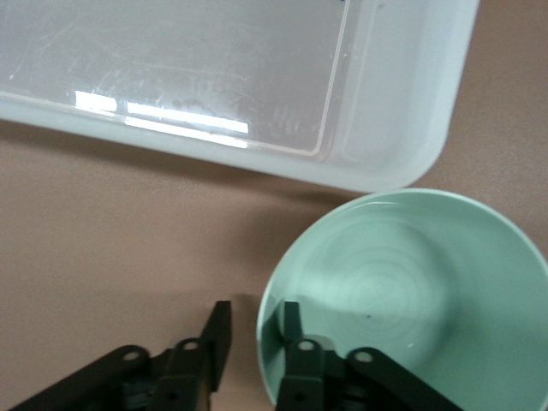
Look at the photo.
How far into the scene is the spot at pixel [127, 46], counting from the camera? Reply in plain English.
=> From the viewpoint of this photo, the spot at pixel [127, 46] is 0.166m away.
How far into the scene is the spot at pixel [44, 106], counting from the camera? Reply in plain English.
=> From the viewpoint of this photo, the spot at pixel [44, 106] is 0.168m away.
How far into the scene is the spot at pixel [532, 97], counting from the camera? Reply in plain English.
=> From the viewpoint of this photo, the spot at pixel [532, 97] is 0.167m away.
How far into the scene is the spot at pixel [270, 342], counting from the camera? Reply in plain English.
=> From the viewpoint of this photo, the spot at pixel [270, 342] is 0.138m away.
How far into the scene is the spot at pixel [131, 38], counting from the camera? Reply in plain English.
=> From the viewpoint of this photo, the spot at pixel [131, 38] is 0.166m away.
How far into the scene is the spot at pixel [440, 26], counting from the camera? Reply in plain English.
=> From the viewpoint of this photo, the spot at pixel [440, 26] is 0.080m away.
